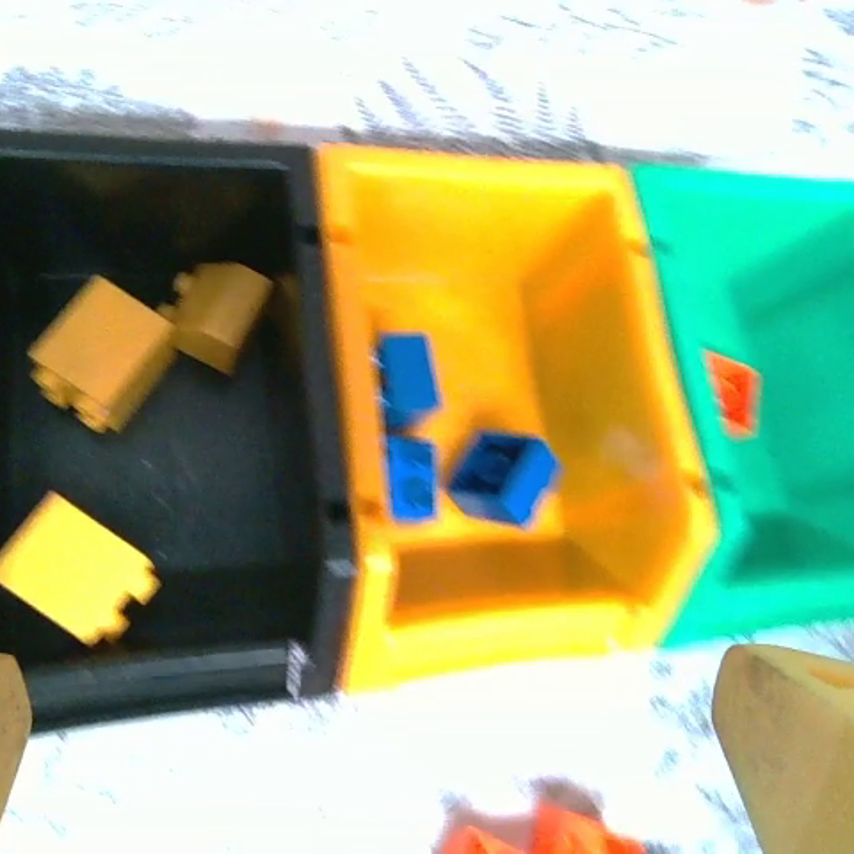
Prompt: Someone meant to say 'the left one' of the yellow lego at (63,564) and the blue lego at (506,470), as the camera sees them, but said 'the right one' by mistake. Which did they intend, the yellow lego at (63,564) or the blue lego at (506,470)?
Response: the yellow lego

Prompt: Suppose the frame gets spun around a half turn. Would the blue lego at (506,470) then be to the left or right of the yellow lego at (63,564)?
Response: left

Prompt: Which direction, left or right, would a camera pan that heads toward the black container at (217,479)?
Response: left

Prompt: If you counted objects on each side of the photo's vertical midline, which side's count, right or left, would leave out the black container at (217,479)?
Response: right

Prompt: Is the yellow-orange bin at (506,258) less likely than the blue lego at (506,470) to fit entirely within the robot hand?
Response: yes

Prompt: If a lid made to fit the blue lego at (506,470) were put over the black container at (217,479), would it be too small?
Response: yes

